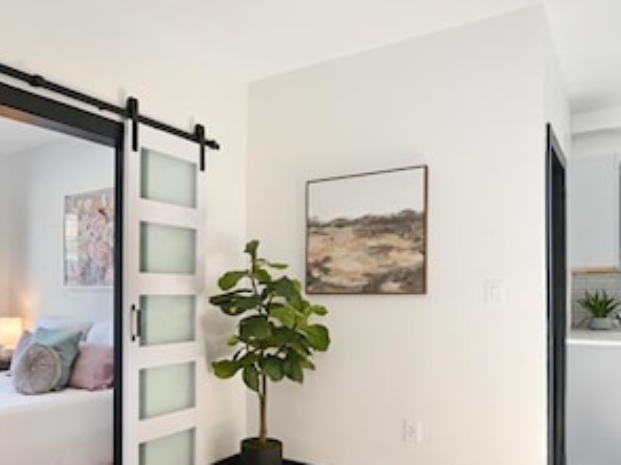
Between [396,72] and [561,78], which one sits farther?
[561,78]

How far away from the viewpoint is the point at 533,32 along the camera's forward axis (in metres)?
3.31

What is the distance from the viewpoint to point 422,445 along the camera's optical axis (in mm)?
3345

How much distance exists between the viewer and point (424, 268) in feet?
11.3

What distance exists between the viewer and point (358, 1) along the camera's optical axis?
3.16 m

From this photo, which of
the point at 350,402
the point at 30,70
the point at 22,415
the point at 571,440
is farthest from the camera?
the point at 571,440

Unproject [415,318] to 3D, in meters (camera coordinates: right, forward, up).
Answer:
(0.57, 3.46, -0.52)

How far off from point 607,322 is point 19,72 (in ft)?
15.5

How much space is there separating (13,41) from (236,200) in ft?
6.08

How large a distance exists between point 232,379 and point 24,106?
88.4 inches

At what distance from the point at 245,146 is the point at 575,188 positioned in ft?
8.27

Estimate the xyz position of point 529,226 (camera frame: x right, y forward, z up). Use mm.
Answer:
(1069, 3219, 6)

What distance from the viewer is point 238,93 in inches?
161

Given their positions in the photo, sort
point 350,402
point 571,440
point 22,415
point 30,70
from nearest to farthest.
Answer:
1. point 30,70
2. point 22,415
3. point 350,402
4. point 571,440

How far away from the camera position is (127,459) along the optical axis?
9.18 ft

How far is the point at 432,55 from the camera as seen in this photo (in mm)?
3552

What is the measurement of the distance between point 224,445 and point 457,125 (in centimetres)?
243

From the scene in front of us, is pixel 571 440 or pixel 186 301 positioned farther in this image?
pixel 571 440

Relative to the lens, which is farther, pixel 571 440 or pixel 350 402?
pixel 571 440

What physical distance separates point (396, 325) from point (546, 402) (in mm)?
851

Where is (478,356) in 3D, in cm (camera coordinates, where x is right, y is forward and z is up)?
(87, 327, -69)

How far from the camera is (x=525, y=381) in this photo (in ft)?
10.3

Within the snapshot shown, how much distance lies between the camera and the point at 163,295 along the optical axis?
321 cm
